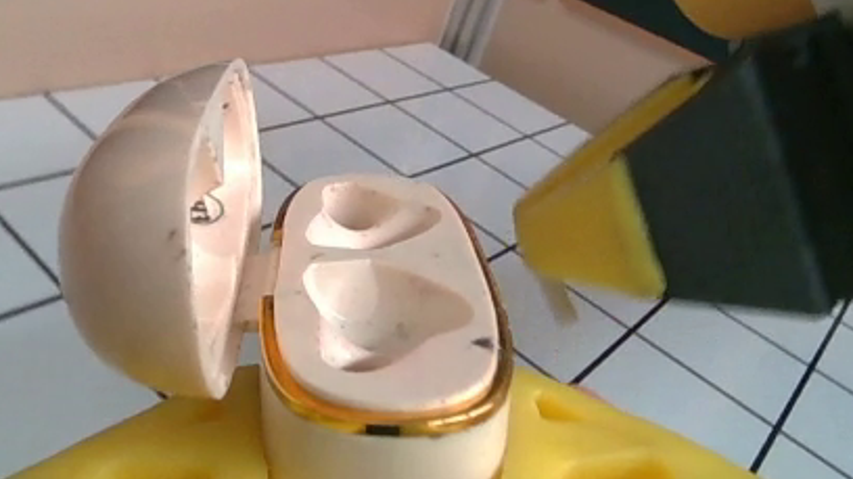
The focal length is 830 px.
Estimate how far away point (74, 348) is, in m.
0.395
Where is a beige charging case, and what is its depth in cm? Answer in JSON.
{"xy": [369, 298], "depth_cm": 8.0}
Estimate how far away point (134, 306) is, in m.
0.067
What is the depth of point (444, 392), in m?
0.064
